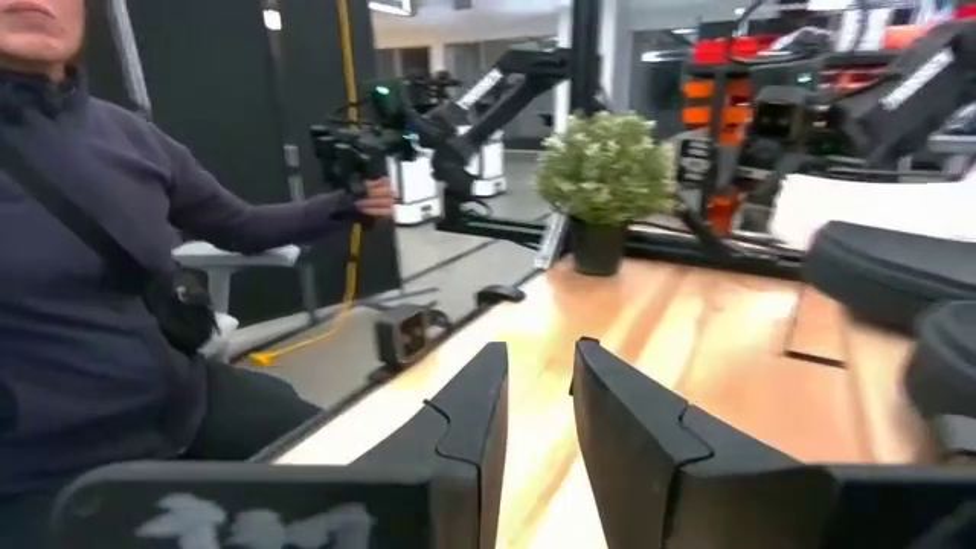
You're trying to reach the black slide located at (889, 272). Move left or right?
right
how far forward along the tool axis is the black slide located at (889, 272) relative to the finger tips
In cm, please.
9.3 cm
